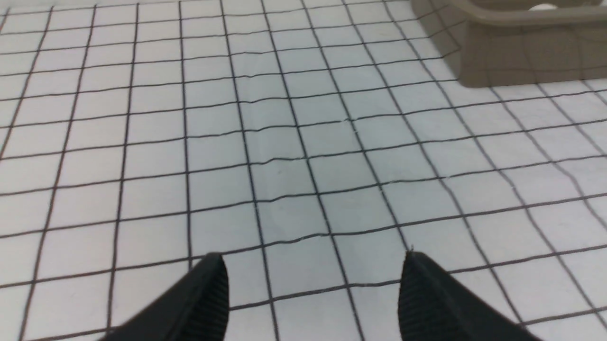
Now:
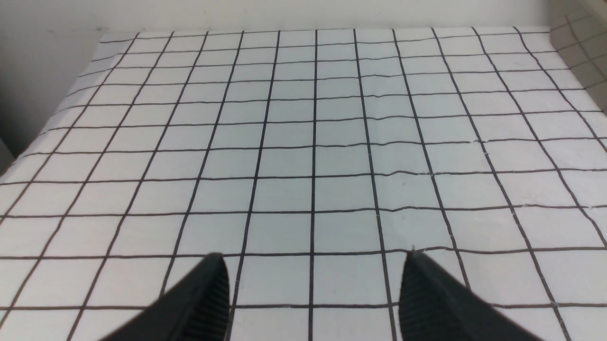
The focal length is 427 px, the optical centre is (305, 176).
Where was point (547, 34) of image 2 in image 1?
[409, 1]
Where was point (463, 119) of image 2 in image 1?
[333, 97]
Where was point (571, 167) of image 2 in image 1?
[431, 139]
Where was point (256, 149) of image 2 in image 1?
[120, 147]
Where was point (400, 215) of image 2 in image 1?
[278, 205]
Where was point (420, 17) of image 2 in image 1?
out of view
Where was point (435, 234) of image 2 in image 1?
[311, 221]
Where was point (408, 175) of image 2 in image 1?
[284, 161]
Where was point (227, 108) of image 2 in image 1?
[82, 100]
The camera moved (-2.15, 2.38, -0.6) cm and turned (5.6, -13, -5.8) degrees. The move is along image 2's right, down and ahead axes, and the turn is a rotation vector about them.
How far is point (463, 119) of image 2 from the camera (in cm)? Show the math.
Match in image 1: (333, 97)
Lens distortion: small
With the camera's turn undone = (333, 97) rotated by (-5.6, 13, 5.8) degrees = (439, 145)
Disparity in y = 145 - 119 = 26 px
Pixels from centre = 145 - 176 = -31 px
Depth = (focal length * move down - pixels from centre * move ahead) / disparity = (427 * 2.38 - (-31) * (-0.6)) / 26 = (1016.26 - 18.6) / 26 = 997.66 / 26 = 38.4 cm
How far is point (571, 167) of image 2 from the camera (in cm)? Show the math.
Match in image 1: (431, 139)
Lens distortion: small
With the camera's turn undone = (431, 139) rotated by (-5.6, 13, 5.8) degrees = (547, 199)
Disparity in y = 199 - 167 = 32 px
Pixels from centre = 199 - 176 = 23 px
Depth = (focal length * move down - pixels from centre * move ahead) / disparity = (427 * 2.38 - 23 * (-0.6)) / 32 = (1016.26 - (-13.8)) / 32 = 1030.06 / 32 = 32.2 cm
